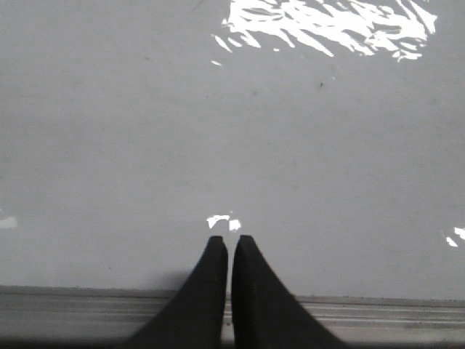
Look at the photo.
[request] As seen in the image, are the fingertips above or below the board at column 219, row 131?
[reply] below
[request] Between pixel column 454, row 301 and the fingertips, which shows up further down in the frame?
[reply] pixel column 454, row 301
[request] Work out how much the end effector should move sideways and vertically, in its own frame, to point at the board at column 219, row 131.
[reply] left by 0.2in / up by 1.1in
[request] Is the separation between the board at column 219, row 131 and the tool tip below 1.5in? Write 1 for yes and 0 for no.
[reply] 0
